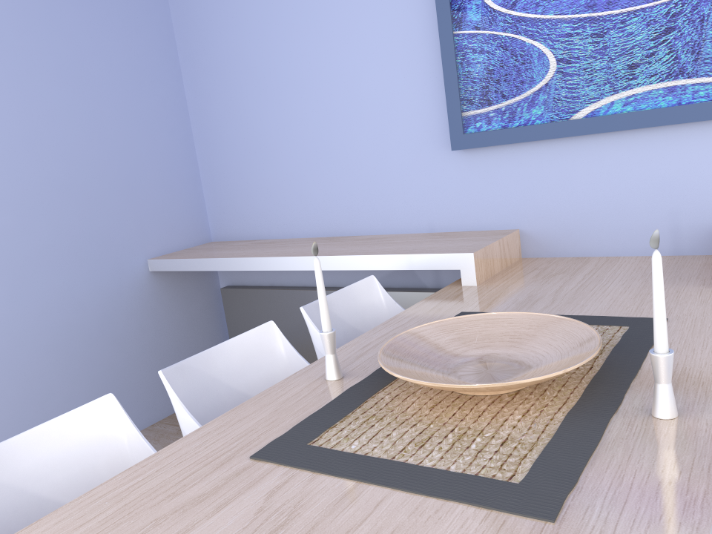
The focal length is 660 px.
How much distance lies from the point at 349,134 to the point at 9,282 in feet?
5.34

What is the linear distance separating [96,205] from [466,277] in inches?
72.7

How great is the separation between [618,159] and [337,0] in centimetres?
141

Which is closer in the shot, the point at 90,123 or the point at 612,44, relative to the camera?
the point at 612,44

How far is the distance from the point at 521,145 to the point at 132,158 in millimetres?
1920

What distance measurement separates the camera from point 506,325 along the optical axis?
1671 millimetres

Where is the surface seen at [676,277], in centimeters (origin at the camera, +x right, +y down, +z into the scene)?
(104, 3, 212)

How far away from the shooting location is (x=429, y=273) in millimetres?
3012

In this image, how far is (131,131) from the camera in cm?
332

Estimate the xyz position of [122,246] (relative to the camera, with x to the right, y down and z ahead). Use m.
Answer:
(-1.16, -0.10, 3.28)

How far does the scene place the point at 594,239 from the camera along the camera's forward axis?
2562 mm

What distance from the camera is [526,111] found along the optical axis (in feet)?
8.28

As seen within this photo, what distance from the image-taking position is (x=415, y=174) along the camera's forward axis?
9.62 ft

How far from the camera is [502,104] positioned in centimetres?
257

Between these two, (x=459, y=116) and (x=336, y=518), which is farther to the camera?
(x=459, y=116)

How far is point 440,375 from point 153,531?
70 cm

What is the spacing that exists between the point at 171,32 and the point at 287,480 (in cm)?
301

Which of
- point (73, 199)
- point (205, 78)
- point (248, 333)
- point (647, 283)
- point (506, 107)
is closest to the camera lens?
point (248, 333)

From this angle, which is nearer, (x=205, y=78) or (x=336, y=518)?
(x=336, y=518)

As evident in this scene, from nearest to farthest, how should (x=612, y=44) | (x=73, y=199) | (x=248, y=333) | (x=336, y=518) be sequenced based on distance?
(x=336, y=518), (x=248, y=333), (x=612, y=44), (x=73, y=199)

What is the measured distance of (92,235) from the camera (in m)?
3.14

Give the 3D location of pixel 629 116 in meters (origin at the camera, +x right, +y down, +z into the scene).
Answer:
(0.97, -0.53, 2.32)

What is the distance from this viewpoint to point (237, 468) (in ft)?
4.06
